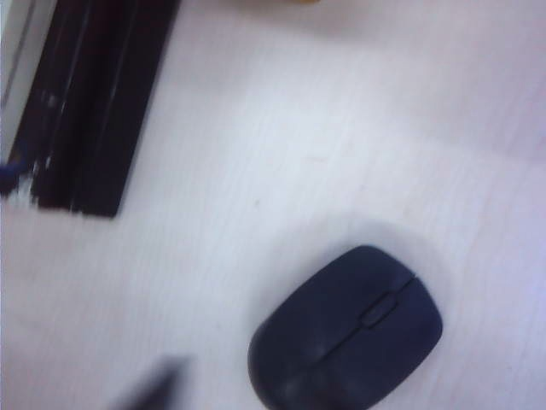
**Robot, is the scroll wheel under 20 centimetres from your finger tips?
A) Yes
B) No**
A

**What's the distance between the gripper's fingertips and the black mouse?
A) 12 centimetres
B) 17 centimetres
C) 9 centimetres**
C

